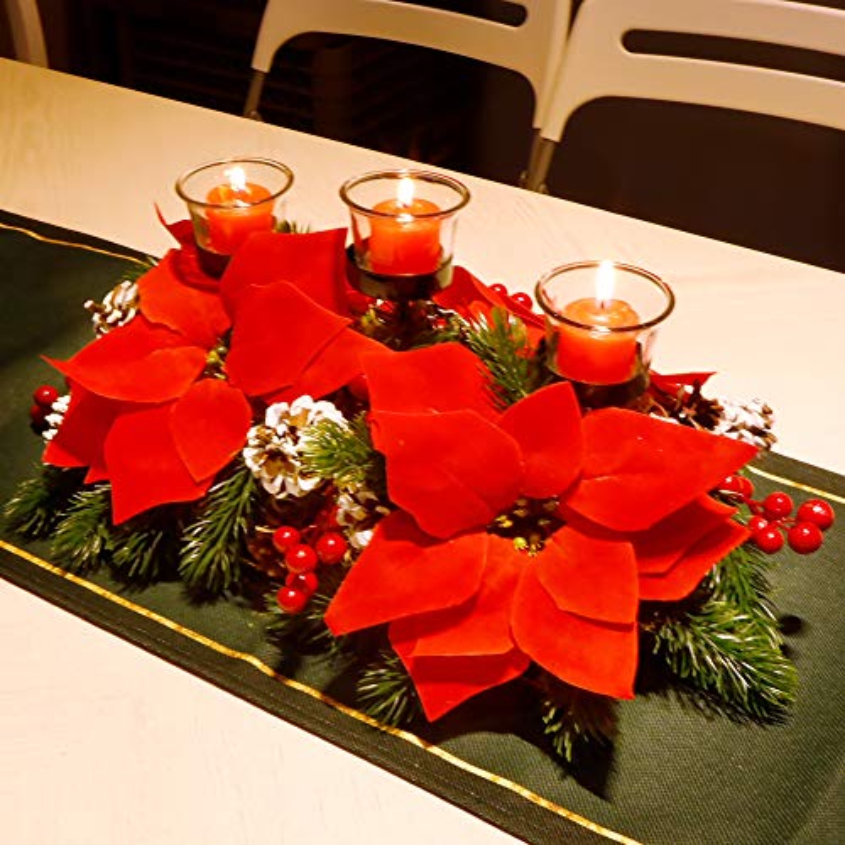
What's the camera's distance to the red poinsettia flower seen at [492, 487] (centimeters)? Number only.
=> 70.2
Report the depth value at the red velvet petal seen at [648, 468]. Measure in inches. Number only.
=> 27.8
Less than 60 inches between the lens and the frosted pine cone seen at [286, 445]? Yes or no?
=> yes
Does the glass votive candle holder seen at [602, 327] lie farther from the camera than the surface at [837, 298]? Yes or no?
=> no
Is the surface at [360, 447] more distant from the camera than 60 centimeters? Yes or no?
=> yes
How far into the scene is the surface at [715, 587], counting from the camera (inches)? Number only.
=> 29.0
